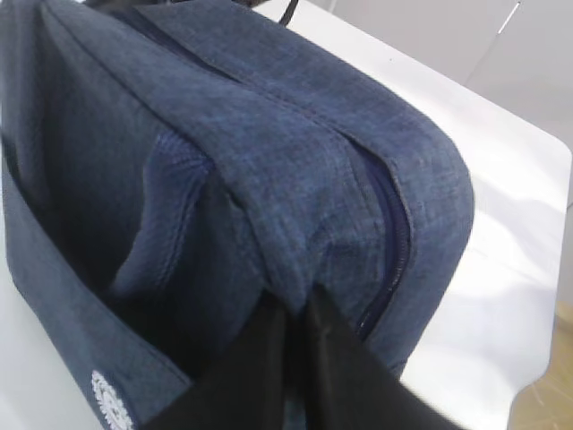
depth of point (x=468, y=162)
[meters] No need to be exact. It's about 0.52m away.
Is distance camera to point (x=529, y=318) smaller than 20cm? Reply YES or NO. NO
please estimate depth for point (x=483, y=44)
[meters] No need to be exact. Its depth is about 0.79m.
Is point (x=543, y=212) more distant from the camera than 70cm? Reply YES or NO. NO
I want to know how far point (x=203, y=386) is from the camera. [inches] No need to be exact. About 3in.
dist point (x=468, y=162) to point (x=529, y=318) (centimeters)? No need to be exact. 20cm or so.
